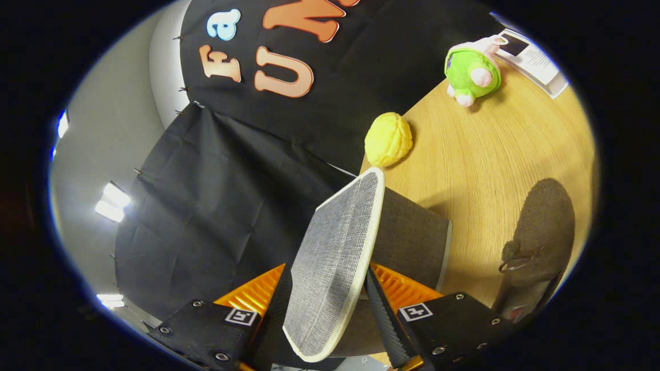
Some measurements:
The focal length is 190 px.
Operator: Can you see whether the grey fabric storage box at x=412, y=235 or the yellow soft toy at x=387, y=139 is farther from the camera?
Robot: The more distant is the yellow soft toy.
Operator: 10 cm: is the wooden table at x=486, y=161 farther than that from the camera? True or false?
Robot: True
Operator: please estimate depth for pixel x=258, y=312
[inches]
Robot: Roughly 2.7 in.
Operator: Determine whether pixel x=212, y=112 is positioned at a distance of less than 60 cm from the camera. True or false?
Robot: False
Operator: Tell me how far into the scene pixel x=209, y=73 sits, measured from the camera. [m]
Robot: Pixel x=209, y=73 sits about 0.726 m away.
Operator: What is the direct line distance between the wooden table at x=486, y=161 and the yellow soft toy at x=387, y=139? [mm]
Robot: Looks like 272 mm.
